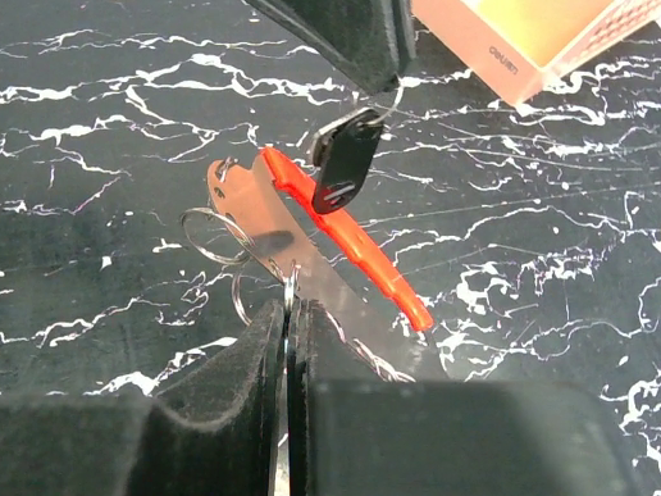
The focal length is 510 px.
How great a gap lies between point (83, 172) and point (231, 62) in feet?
0.466

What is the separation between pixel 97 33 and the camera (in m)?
0.360

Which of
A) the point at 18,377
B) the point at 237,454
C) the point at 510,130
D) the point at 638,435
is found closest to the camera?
the point at 638,435

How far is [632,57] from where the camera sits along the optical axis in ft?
1.733

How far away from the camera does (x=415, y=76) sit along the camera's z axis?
0.424 m

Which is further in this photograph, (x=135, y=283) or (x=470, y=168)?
(x=470, y=168)

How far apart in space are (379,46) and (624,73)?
476 millimetres

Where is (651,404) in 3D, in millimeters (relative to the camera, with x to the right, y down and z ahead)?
(211, 103, 332)

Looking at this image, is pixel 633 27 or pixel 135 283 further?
pixel 633 27

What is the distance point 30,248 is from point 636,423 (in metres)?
0.306

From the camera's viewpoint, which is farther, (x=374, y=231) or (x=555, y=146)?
(x=555, y=146)

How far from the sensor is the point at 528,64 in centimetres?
40.7

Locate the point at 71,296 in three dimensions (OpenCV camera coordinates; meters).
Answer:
(-0.141, 0.026, 0.268)

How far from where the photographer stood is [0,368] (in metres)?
0.244

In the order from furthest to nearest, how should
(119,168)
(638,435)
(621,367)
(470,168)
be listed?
(470,168)
(621,367)
(119,168)
(638,435)

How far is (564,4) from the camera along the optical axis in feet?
1.380

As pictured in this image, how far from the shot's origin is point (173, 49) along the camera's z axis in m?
0.371

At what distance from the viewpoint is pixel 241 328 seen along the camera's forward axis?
0.285 metres

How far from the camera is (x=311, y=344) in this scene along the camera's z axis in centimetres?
10.3

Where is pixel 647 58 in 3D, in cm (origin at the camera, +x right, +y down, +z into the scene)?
(33.3, -20.0, 53.5)

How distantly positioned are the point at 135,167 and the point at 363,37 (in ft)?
0.715

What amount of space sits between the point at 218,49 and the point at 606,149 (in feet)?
1.115

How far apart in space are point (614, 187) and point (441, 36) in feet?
0.649
